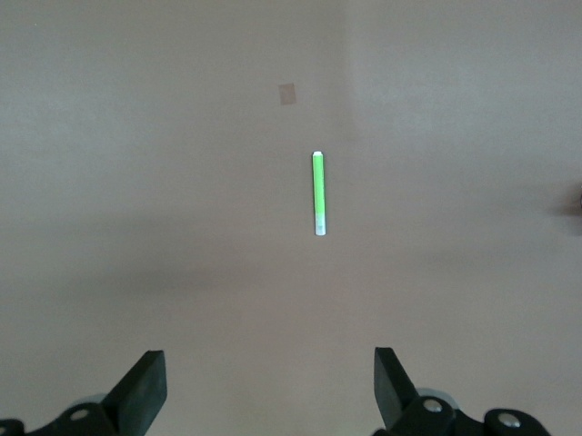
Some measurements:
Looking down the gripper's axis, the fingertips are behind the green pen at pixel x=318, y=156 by 39 centimeters.
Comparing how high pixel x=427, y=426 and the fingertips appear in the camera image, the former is lower.
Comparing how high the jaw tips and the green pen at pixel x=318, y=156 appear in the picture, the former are lower.
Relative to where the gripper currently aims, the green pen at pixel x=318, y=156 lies 5 centimeters to the right and 13 centimeters up.
